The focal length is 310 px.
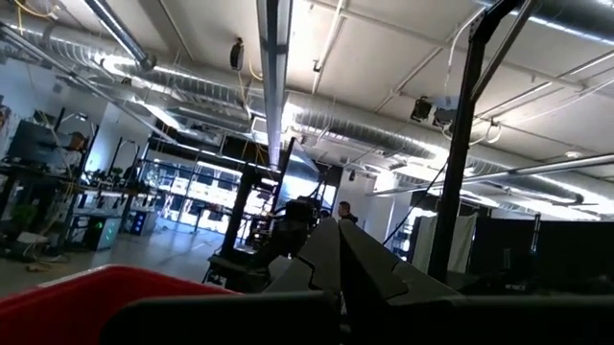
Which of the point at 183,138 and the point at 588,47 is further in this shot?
the point at 183,138

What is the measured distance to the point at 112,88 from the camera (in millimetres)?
4893

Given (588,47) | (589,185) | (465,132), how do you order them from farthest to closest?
(589,185), (588,47), (465,132)

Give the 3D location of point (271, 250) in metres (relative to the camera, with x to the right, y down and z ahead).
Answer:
(-0.079, 0.157, 0.651)

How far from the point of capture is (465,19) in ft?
8.52

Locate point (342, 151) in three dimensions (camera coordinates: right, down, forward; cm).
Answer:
(58.0, -42.9, 559.9)

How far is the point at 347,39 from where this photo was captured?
318.5 cm

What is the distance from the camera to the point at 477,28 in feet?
2.88

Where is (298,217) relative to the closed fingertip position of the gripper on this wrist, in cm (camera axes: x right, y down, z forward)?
(-3.5, 7.4, 59.2)

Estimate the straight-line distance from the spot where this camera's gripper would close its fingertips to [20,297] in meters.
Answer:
0.46

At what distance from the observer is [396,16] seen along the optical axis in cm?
276.1

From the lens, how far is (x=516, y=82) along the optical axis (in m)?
3.17

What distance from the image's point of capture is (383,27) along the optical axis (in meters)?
2.90

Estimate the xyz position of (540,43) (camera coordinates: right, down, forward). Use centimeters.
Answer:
(197.7, -113.3, 263.0)

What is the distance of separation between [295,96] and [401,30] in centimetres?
188.3

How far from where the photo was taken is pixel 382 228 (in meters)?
5.71

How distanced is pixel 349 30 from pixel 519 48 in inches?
60.59

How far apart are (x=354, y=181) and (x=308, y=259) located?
582.1cm

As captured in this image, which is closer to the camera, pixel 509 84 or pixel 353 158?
pixel 509 84

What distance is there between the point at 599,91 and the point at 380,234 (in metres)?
3.63

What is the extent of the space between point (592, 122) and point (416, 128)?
1930 millimetres

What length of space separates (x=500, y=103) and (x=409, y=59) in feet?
4.14

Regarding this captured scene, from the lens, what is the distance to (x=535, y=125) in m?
3.80

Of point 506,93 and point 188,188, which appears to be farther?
point 188,188

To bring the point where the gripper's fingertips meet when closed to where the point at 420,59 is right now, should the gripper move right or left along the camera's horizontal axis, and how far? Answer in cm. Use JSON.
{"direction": "right", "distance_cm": 113.9}

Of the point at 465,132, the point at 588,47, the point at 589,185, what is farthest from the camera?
the point at 589,185

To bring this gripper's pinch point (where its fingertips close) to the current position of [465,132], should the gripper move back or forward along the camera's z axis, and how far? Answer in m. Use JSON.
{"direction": "forward", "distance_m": 0.709}
